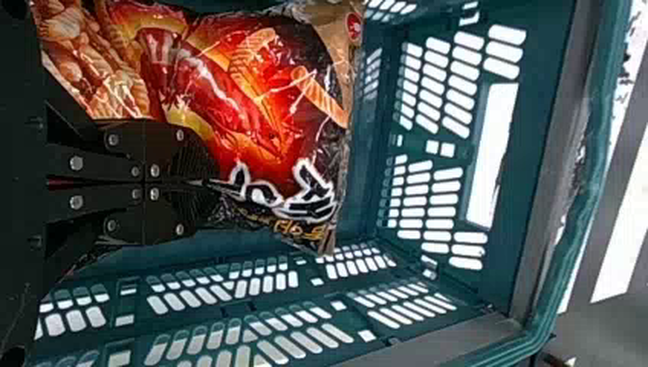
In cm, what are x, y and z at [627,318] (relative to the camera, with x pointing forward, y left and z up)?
(276.1, -254.1, -114.9)

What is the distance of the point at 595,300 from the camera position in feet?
7.909

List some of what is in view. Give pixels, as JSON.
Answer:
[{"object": "crate", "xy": [528, 153]}, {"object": "glossy bag", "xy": [266, 98]}]

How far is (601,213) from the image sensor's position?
7.023 ft

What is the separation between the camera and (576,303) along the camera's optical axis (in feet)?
7.502

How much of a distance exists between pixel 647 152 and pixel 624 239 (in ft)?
2.107

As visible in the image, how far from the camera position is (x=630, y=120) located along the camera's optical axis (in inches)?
79.39

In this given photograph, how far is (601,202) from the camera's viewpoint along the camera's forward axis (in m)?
2.098

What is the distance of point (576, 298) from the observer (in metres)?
2.269

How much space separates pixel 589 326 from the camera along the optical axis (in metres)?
2.455

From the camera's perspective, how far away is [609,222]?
2218mm

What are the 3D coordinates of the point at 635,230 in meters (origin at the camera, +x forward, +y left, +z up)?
(2.428, -2.295, -0.356)
